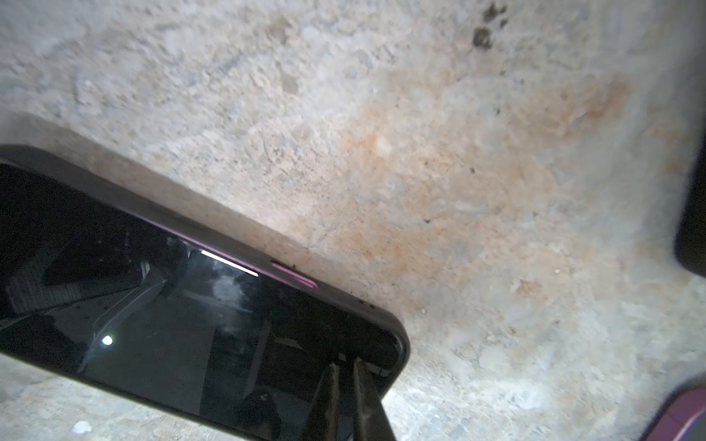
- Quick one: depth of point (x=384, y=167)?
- 84 mm.
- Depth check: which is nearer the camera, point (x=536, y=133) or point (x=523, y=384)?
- Point (x=536, y=133).
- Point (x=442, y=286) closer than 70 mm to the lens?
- Nope.
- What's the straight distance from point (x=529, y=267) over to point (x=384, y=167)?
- 68 mm.
